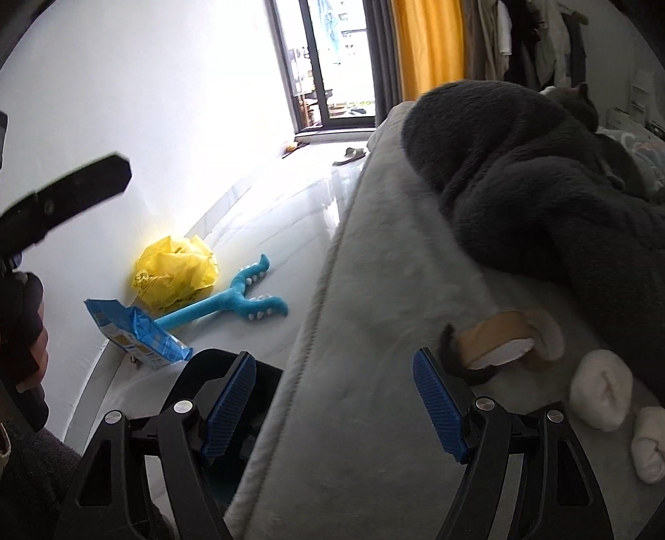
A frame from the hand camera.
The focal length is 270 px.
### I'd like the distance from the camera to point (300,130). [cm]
About 207.6 centimeters

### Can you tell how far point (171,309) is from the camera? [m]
About 0.835 meters

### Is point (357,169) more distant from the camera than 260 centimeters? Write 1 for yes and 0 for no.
0

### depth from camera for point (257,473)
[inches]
About 5.2 inches

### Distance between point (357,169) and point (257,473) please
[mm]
About 1520 millimeters

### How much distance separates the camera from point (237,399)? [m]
About 0.086 meters

